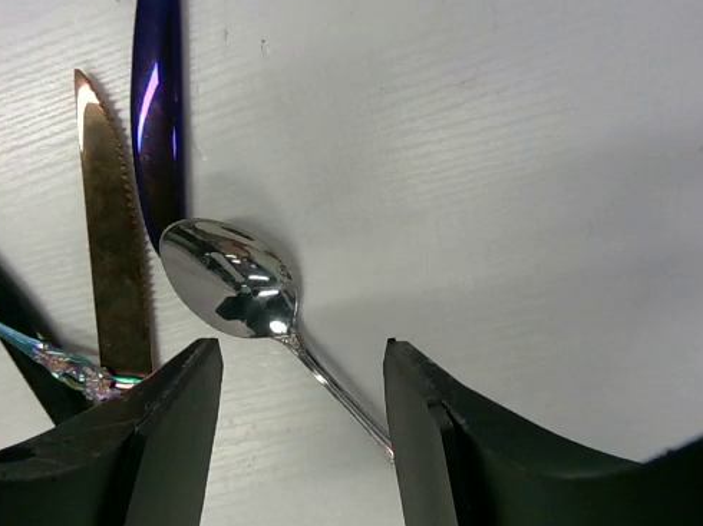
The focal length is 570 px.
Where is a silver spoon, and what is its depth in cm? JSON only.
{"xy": [223, 271], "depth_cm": 17.3}
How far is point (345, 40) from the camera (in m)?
0.176
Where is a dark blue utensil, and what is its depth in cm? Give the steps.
Location: (155, 49)
Opposite edges: (131, 90), (181, 87)
Apparent size = √((181 - 131)² + (90 - 87)²) = 50 px
True size ≈ 1.6 cm
Distance from the camera = focal length · true size / apparent size = 570 · 1.6 / 50 = 18.2 cm
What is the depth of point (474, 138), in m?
0.180
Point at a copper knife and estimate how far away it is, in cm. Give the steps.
Location: (114, 228)
Opposite edges: (104, 107), (129, 375)
Apparent size = √((129 - 104)² + (375 - 107)²) = 269 px
True size ≈ 9.2 cm
Distance from the camera = focal length · true size / apparent size = 570 · 9.2 / 269 = 19.5 cm
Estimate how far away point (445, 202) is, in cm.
18.5
